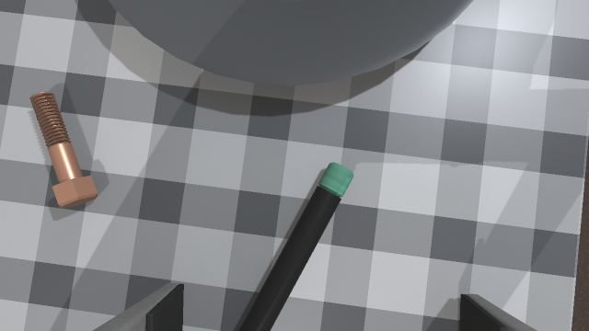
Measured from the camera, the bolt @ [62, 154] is 0.14 metres away.
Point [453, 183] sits 0.14 metres from the camera.
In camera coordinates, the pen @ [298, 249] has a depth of 0.13 metres.
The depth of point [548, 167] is 0.14 metres.
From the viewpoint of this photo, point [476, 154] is 0.15 metres away.
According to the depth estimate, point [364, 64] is 0.13 metres from the camera.
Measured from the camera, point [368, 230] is 0.14 metres away.
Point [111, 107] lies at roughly 0.15 metres from the camera.
